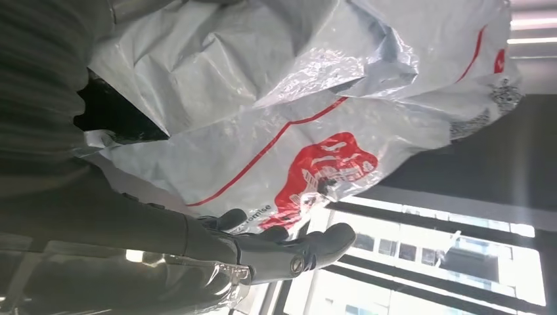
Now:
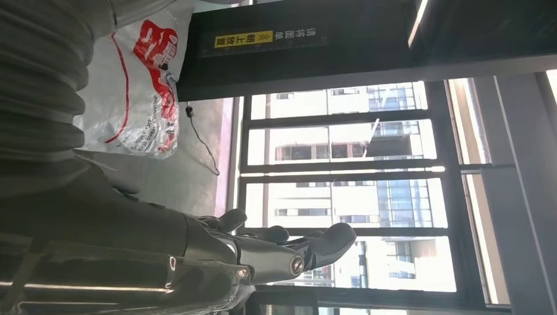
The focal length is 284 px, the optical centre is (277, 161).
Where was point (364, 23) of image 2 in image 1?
[510, 133]
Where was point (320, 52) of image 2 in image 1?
[438, 160]
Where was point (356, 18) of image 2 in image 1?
[498, 126]
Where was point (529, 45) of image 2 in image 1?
out of view
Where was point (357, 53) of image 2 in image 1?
[496, 172]
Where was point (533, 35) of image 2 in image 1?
out of view
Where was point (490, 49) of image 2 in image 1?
out of view
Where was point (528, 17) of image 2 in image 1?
out of view
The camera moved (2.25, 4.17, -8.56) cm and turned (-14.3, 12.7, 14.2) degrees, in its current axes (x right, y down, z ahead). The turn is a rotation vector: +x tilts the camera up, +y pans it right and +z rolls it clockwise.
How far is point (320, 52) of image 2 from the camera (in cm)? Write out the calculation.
Match in image 1: (438, 160)
Lens distortion: small
With the camera's turn undone = (438, 160) rotated by (14.3, -12.7, -14.2) degrees = (355, 61)
Shift in x = 355 − 320 = 35 px
Pixels from centre = 355 − 277 = 78 px
Depth = (focal length × move right − pixels from centre × move ahead) ÷ shift = (284 × 2.25 − 78 × (-8.56)) ÷ 35 = (639 − (-667.68)) ÷ 35 = 1306.68 ÷ 35 = 37.3 cm
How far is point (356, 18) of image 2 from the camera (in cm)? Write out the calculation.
Match in image 1: (498, 126)
Lens distortion: small
With the camera's turn undone = (498, 126) rotated by (14.3, -12.7, -14.2) degrees = (402, 16)
Shift in x = 402 − 356 = 46 px
Pixels from centre = 402 − 277 = 125 px
Depth = (focal length × move right − pixels from centre × move ahead) ÷ shift = (284 × 2.25 − 125 × (-8.56)) ÷ 46 = (639 − (-1070)) ÷ 46 = 1709 ÷ 46 = 37.2 cm
